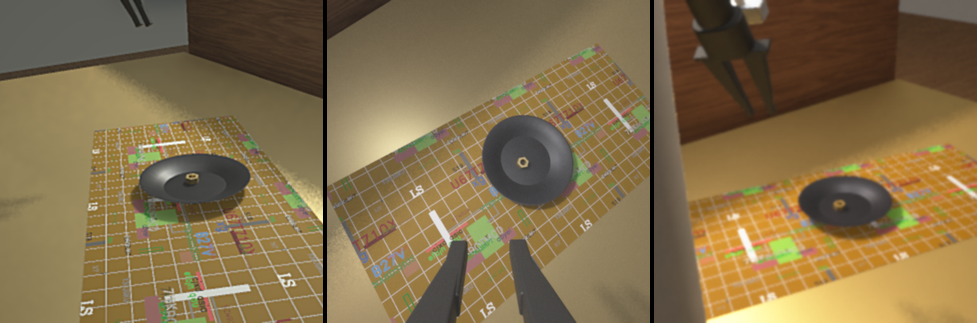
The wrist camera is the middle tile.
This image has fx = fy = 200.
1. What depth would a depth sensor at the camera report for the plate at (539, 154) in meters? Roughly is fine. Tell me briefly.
Somewhere near 0.40 m.
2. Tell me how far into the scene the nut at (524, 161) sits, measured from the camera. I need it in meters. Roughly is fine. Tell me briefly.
It's about 0.39 m away.
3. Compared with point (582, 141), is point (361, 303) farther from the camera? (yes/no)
no
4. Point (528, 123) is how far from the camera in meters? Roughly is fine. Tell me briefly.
Somewhere near 0.41 m.
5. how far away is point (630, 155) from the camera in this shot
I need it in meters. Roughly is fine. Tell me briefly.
I'd estimate 0.43 m.
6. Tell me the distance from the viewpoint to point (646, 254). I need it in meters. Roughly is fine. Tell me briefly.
Looks like 0.38 m.
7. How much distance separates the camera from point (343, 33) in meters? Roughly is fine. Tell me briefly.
About 0.43 m from the camera.
